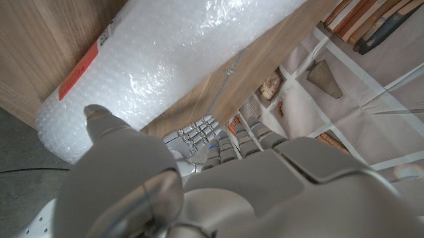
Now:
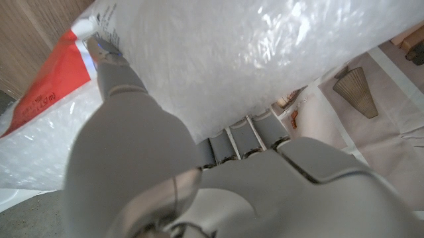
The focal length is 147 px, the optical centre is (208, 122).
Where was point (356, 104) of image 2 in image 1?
[325, 89]
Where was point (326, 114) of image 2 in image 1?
[305, 100]
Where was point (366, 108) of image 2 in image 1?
[333, 91]
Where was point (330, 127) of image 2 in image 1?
[309, 111]
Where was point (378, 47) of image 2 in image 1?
[333, 43]
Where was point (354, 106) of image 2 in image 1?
[324, 90]
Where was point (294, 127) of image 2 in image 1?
[281, 115]
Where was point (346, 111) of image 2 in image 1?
[320, 95]
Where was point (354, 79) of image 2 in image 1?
[321, 69]
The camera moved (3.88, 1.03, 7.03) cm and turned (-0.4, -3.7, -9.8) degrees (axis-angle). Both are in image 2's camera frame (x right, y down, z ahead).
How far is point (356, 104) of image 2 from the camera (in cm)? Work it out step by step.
In image 1: (325, 89)
Lens distortion: small
Corrected for the turn = (325, 89) rotated by (0.4, 3.7, 9.8) degrees = (346, 108)
Shift in x = 346 - 356 = -10 px
Pixels from centre = 346 - 208 = 138 px
Depth = (focal length × move right - pixels from centre × move ahead) / shift = (147 × 3.88 - 138 × 7.03) / (-10) = (570.36 - 970.14) / (-10) = -399.78 / (-10) = 40.0 cm
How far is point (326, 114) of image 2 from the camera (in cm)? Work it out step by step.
In image 1: (305, 100)
Lens distortion: small
Corrected for the turn = (305, 100) rotated by (0.4, 3.7, 9.8) degrees = (322, 116)
Shift in x = 322 - 326 = -4 px, too small to triangulate
Estimated depth ≈ 46.5 cm
